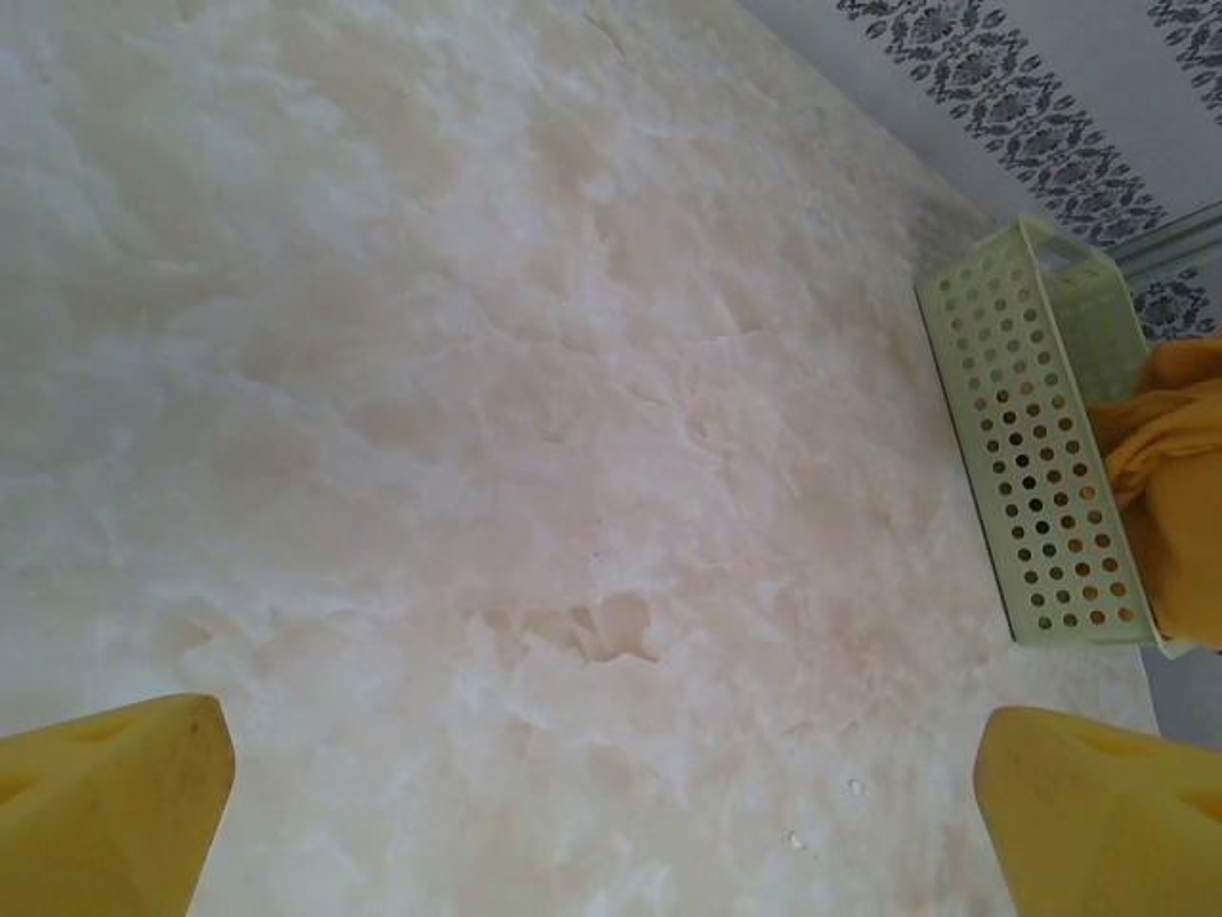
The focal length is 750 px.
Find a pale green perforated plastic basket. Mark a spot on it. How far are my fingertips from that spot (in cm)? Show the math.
Where the fingertips would meet: at (604, 739), depth ≈ 9.4 cm
Pale green perforated plastic basket: at (1033, 325), depth ≈ 47.9 cm
Ahead = object depth − fingertip depth = 47.9 − 9.4 = 38.5 cm
Right of the fingertips ≈ 27.9 cm
Down from the fingertips ≈ -12.4 cm
Total distance = √(ahead² + right² + down²) = √(38.5² + 27.9² + (-12.4)²) = 49.1 cm
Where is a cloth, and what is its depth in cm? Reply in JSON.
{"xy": [1159, 438], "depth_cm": 44.2}
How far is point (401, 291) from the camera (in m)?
0.270
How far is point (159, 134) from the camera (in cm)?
23.0
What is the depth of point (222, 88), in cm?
24.8
